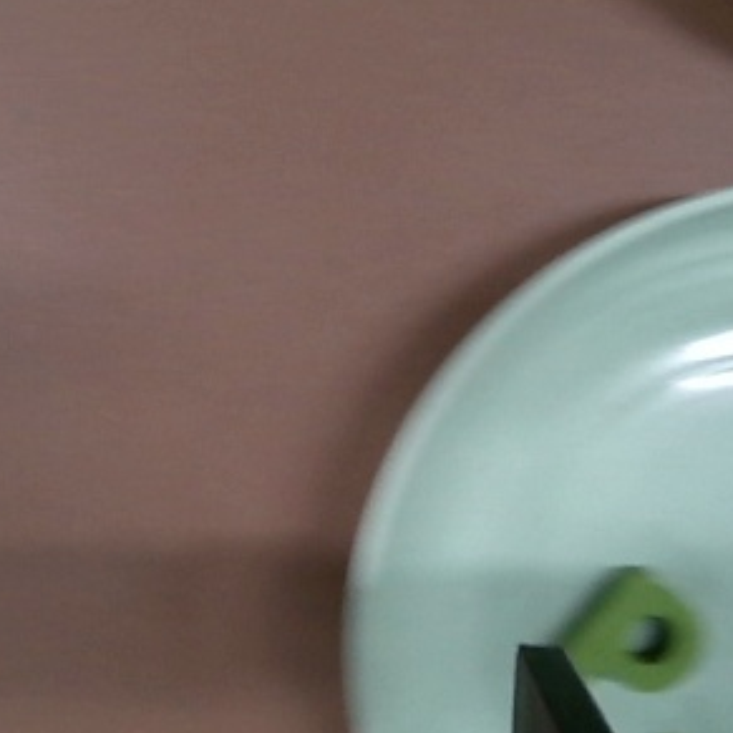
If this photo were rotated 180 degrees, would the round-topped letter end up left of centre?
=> yes
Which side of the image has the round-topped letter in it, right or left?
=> right
